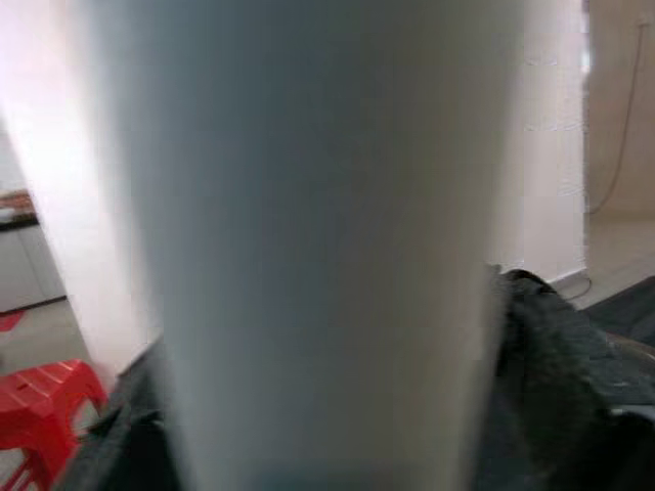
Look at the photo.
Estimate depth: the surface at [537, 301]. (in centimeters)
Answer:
7.6cm
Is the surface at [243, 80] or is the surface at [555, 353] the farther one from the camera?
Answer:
the surface at [555, 353]
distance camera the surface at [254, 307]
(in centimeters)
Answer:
5.5cm
